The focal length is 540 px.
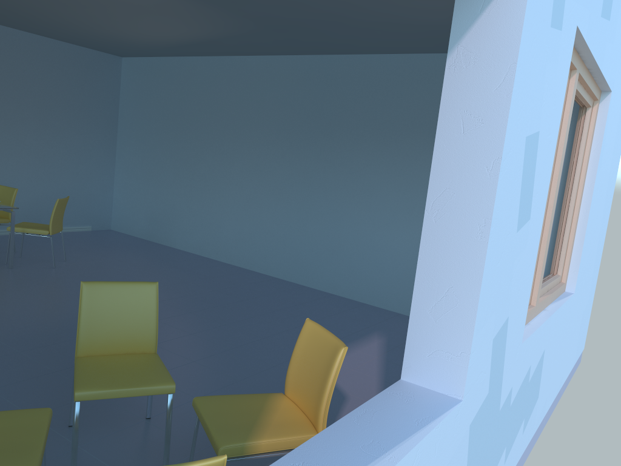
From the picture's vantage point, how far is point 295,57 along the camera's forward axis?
19.8ft

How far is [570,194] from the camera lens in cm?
332

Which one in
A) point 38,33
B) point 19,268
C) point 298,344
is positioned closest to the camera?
point 298,344

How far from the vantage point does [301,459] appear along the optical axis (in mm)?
1174

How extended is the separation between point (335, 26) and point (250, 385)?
120 inches

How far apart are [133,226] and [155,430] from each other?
5.53 meters

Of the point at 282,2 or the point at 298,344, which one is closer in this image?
the point at 298,344

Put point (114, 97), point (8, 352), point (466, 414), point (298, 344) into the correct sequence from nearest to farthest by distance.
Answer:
point (466, 414)
point (298, 344)
point (8, 352)
point (114, 97)

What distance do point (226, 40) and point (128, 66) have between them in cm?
257

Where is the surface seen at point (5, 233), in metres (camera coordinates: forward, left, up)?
(6.74, 3.82, 0.00)

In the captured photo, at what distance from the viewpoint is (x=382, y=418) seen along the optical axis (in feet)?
4.61

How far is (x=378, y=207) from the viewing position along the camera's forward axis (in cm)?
533

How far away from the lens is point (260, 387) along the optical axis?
10.4 ft

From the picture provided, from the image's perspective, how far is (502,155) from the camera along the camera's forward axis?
1.49 m

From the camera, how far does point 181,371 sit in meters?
3.28

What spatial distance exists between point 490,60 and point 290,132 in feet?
15.1

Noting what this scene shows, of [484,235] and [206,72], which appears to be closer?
[484,235]

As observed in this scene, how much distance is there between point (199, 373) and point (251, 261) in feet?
10.2

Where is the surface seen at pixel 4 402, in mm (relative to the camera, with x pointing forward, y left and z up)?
(2669, 1518, -841)

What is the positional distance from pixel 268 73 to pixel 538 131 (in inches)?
191

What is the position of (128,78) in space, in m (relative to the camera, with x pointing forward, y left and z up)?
(7.63, 2.59, 2.19)

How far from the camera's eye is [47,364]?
10.4ft

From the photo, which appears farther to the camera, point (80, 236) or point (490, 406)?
point (80, 236)
